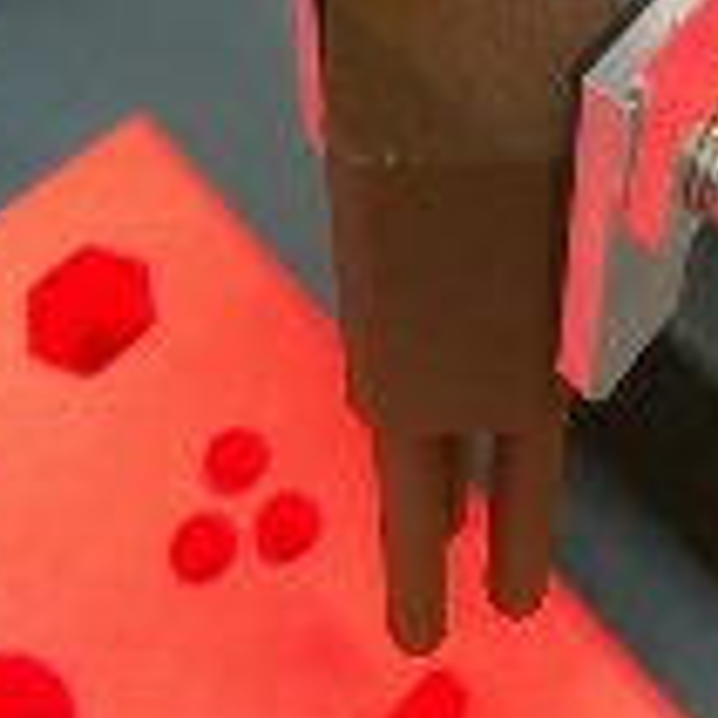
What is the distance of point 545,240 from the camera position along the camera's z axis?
0.444 ft

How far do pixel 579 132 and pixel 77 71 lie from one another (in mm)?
324

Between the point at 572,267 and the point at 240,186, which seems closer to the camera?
the point at 572,267

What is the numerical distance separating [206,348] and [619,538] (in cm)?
12.6

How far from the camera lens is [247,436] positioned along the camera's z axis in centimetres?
26.9

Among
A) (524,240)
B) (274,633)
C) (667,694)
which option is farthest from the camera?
(667,694)

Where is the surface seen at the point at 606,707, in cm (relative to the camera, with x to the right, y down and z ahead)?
(5.4, 5.8, 22.8)

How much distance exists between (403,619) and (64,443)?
0.370 ft

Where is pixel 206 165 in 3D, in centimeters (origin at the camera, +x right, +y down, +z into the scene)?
(-5.4, -5.2, 38.7)

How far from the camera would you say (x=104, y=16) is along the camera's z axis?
428mm

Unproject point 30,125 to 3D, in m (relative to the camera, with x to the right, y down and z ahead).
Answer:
(-0.120, -0.064, 0.399)

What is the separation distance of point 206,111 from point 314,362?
149mm

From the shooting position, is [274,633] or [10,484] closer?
[274,633]

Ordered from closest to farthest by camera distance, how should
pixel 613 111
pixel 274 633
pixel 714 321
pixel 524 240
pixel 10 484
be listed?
1. pixel 613 111
2. pixel 524 240
3. pixel 274 633
4. pixel 10 484
5. pixel 714 321

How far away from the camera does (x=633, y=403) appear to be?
0.967ft

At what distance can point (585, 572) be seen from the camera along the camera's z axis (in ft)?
0.99

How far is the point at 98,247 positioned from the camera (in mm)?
300

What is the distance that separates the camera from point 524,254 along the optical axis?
13.7cm

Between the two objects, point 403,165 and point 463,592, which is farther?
point 463,592

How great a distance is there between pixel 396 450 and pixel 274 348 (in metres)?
0.12

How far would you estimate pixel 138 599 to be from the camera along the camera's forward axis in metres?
0.24

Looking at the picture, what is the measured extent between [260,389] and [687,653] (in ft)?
0.43

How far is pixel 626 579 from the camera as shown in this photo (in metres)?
0.30
